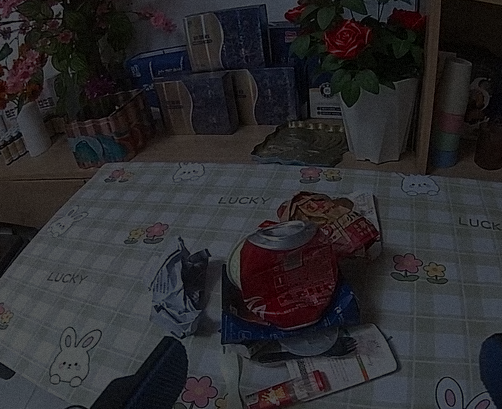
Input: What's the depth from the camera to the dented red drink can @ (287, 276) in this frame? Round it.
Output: That's 0.35 m.
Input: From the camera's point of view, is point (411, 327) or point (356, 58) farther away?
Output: point (356, 58)
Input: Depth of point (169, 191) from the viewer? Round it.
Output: It's about 0.72 m away.
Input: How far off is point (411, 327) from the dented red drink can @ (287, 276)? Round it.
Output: Somewhere around 0.17 m.
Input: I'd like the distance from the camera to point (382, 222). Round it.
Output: About 0.54 m.
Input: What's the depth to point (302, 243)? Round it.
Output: Close to 0.33 m.
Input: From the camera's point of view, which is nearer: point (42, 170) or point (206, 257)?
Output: Looks like point (206, 257).
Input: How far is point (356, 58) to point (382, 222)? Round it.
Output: Somewhere around 0.29 m.
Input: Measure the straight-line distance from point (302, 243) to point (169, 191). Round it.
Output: About 0.45 m.
